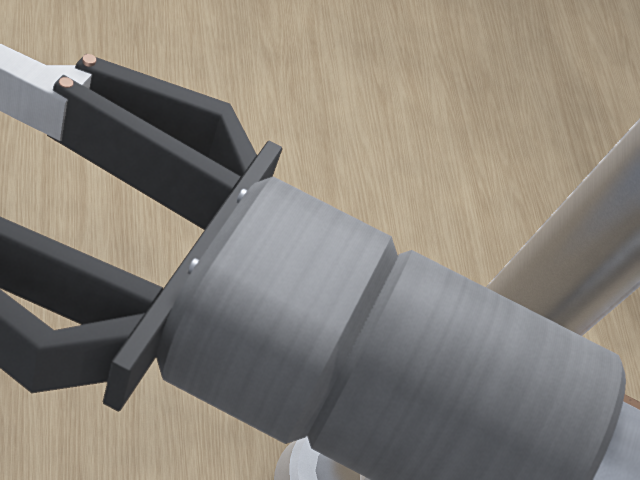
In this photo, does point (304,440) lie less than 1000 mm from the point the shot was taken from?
Yes
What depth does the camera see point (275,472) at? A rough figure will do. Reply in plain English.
Looking through the camera, point (275,472) is about 696 mm away.
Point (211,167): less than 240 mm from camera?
No
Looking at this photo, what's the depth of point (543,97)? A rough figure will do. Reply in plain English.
Along the camera's viewing axis, point (543,97) is 992 mm out.
